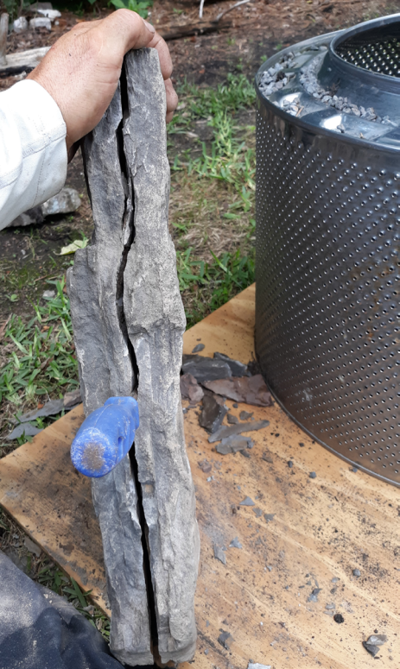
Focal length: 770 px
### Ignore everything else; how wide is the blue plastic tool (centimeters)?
3.4 centimetres.

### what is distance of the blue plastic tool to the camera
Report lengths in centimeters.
49.7 centimetres.

